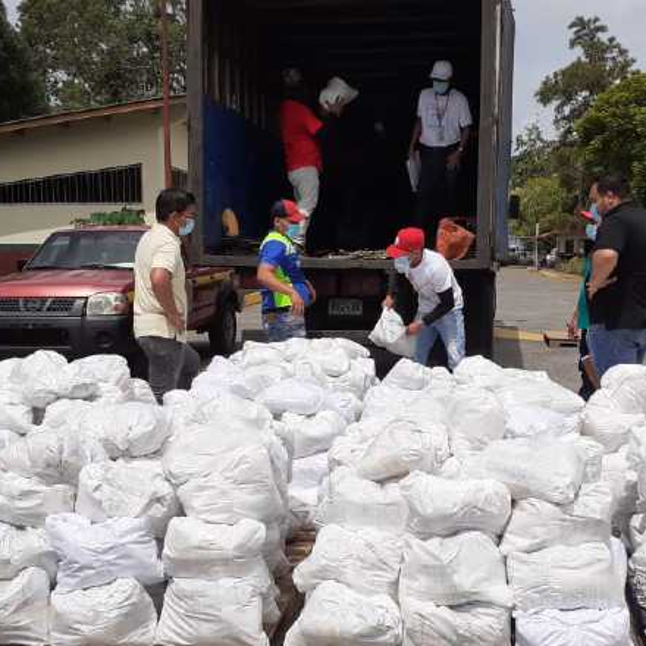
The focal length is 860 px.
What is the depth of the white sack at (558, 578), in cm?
251.8
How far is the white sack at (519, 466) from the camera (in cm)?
262.1
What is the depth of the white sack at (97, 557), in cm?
268.9
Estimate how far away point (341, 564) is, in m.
2.65
